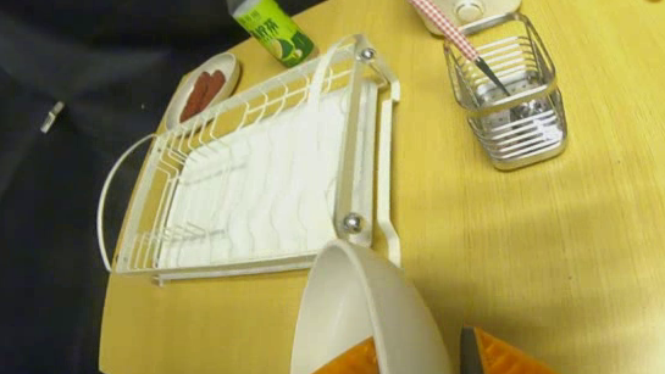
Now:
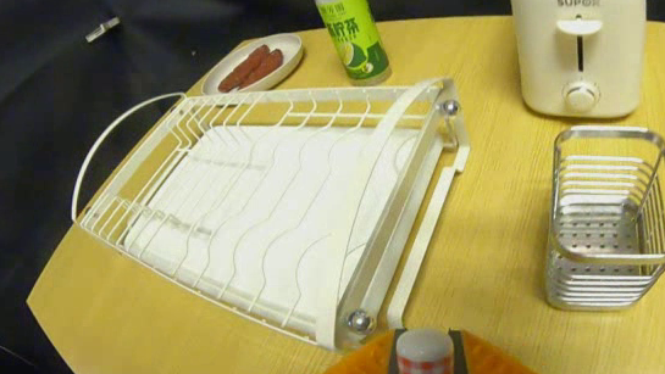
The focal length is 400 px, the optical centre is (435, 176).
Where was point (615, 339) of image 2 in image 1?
[565, 187]
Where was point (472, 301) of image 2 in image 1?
[441, 194]
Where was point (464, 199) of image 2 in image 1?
[407, 120]
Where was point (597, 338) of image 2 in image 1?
[549, 192]
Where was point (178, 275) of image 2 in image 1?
[212, 271]
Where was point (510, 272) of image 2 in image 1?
[461, 158]
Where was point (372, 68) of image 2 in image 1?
[302, 53]
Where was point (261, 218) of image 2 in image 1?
[260, 197]
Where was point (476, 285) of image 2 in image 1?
[439, 180]
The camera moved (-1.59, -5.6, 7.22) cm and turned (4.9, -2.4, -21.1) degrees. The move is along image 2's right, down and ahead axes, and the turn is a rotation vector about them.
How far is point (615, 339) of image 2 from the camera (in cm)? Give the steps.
Match in image 1: (565, 187)
Lens distortion: too large to triangulate
Depth ≈ 22.2 cm
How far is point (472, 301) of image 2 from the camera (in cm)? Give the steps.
Match in image 1: (441, 194)
Lens distortion: too large to triangulate
Depth ≈ 27.1 cm
